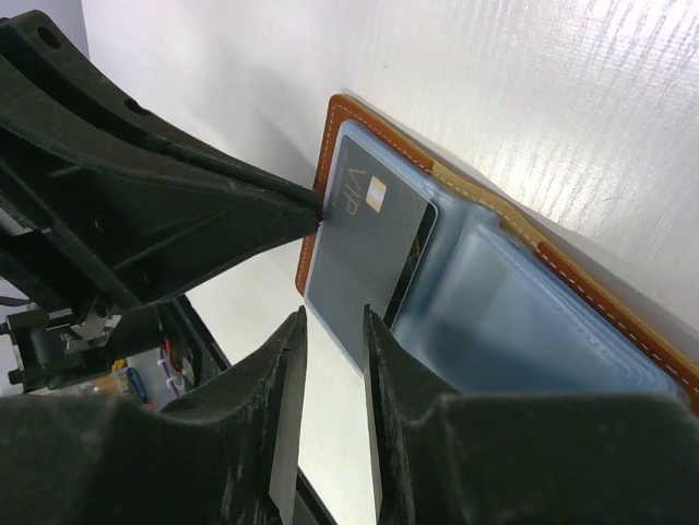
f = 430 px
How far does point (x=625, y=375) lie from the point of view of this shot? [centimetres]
Its depth is about 9.5cm.
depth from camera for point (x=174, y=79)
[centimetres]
The depth is 30.9cm.
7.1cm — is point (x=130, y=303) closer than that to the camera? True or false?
False.
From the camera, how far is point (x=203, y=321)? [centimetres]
I'd estimate 41.1cm.
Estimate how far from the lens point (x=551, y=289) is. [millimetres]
Somewhere near 106mm.
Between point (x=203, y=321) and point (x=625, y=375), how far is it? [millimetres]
approx 377mm
